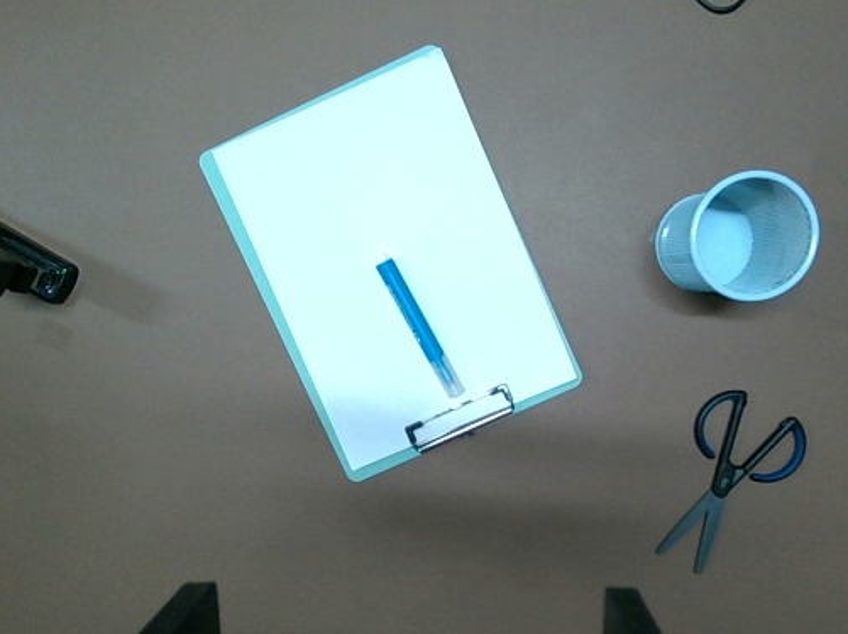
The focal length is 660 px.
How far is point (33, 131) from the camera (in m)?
0.550
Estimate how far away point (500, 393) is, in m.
0.558
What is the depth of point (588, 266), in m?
0.551
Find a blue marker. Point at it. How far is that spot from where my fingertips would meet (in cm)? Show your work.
Where the fingertips would meet: pixel (417, 604), depth ≈ 16.4 cm
Blue marker: pixel (386, 269), depth ≈ 54.6 cm
Ahead = object depth − fingertip depth = 54.6 − 16.4 = 38.2 cm
Right of the fingertips ≈ -5.1 cm
Down from the fingertips ≈ -14.0 cm
Distance = √(ahead² + right² + down²) = √(38.2² + (-5.1)² + (-14.0)²) = 41.0 cm
